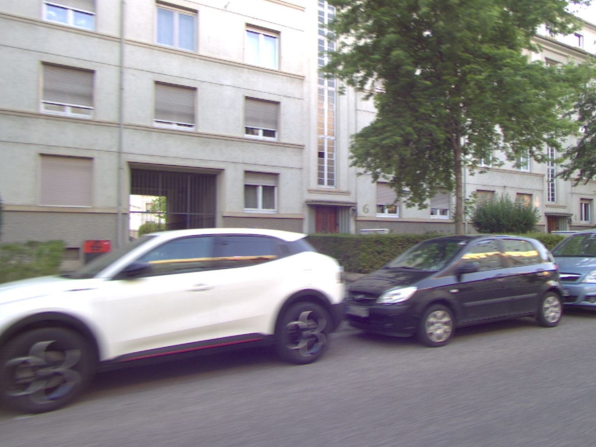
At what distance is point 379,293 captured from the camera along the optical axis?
5912 millimetres

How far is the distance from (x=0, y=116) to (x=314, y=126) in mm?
11786

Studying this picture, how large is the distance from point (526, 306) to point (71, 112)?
50.4 ft

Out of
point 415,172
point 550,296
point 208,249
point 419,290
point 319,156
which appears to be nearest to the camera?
point 208,249

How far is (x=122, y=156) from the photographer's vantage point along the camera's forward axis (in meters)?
16.2

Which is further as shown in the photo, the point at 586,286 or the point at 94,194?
the point at 94,194

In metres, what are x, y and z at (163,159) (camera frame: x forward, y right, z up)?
(16.81, -5.05, 2.35)

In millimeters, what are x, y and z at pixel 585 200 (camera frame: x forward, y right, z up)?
(30155, 20574, 1563)

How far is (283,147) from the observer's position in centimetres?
1907

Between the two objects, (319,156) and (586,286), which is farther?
(319,156)

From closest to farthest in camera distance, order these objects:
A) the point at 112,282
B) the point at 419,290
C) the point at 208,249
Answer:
1. the point at 112,282
2. the point at 208,249
3. the point at 419,290

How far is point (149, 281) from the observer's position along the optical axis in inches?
168

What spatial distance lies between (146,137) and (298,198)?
664 centimetres

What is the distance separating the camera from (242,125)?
18.4m

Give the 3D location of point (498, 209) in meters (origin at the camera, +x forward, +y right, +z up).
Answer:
(19.23, 9.01, 0.62)

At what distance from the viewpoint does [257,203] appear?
739 inches

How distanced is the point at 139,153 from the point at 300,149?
6.73 metres

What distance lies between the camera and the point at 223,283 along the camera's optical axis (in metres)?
4.59

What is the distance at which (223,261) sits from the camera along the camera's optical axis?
15.2 ft

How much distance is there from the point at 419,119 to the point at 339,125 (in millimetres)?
10472

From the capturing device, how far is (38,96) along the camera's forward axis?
15.2 meters

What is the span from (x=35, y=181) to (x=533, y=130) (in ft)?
51.8

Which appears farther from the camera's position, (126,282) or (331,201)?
(331,201)
